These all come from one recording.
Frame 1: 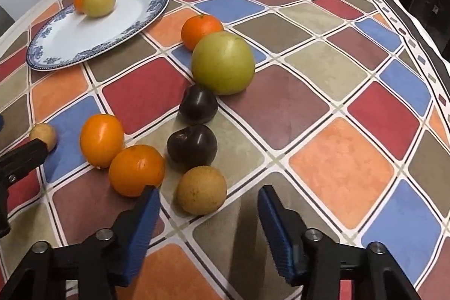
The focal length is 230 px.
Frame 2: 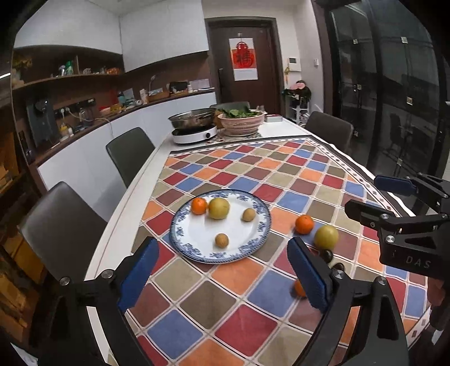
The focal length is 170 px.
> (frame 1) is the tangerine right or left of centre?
Left
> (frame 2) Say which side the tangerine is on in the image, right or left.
Right
